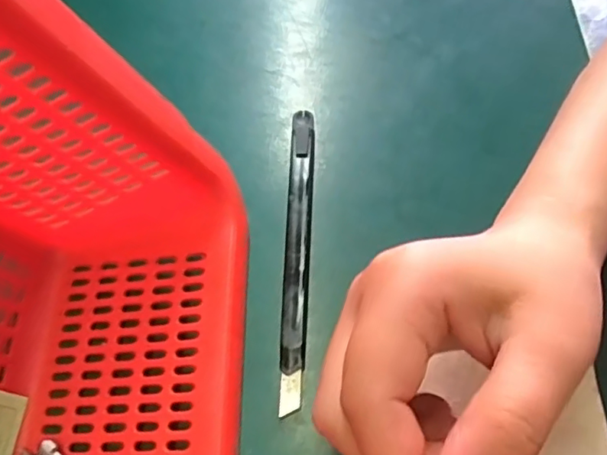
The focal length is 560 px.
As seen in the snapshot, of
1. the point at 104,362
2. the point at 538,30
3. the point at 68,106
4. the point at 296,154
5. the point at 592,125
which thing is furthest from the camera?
the point at 538,30

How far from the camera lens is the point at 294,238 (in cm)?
27.2

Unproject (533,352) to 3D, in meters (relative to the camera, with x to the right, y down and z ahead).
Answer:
(0.063, 0.034, 0.153)

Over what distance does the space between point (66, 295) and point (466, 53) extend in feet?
0.836

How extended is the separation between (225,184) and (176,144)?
3.6 cm

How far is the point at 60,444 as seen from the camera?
9.38 inches

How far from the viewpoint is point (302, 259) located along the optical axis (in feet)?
0.876

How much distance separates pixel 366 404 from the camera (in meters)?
0.153

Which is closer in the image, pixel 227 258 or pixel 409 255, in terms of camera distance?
pixel 409 255

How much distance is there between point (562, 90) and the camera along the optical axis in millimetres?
309

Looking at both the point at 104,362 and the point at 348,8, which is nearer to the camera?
the point at 104,362

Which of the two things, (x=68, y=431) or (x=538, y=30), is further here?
(x=538, y=30)

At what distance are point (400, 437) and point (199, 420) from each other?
4.24 inches

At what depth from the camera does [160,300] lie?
0.846 ft

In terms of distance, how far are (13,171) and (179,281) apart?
0.085 m

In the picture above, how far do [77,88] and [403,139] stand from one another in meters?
0.168

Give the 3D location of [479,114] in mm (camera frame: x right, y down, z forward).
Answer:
(97, -63, 306)

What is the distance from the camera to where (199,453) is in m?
0.225

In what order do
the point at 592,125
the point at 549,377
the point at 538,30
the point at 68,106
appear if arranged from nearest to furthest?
the point at 549,377 → the point at 68,106 → the point at 592,125 → the point at 538,30

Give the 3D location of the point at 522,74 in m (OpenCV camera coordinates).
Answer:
(0.125, -0.087, 0.314)

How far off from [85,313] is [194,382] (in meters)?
0.068

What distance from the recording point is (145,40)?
33.9 cm

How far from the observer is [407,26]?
332 mm
